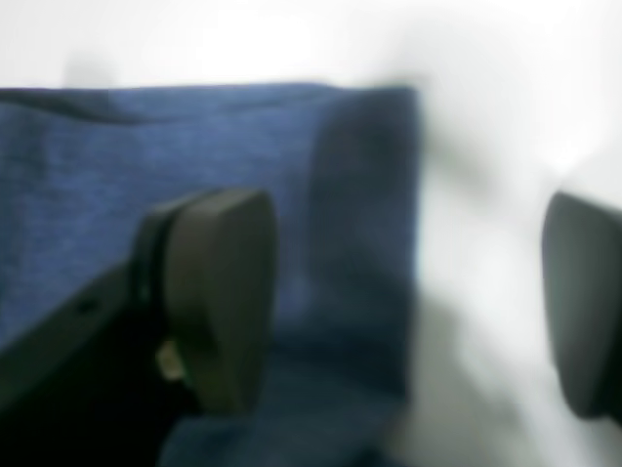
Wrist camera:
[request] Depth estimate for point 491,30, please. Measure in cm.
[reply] Approximately 12.9 cm.
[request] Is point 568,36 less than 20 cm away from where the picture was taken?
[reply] Yes.
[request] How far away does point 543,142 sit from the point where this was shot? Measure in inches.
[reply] Approximately 4.8 in.
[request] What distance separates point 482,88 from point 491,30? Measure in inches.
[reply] Approximately 0.6 in.
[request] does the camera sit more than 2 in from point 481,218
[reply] Yes.
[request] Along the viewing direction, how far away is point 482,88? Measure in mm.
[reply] Approximately 130 mm.
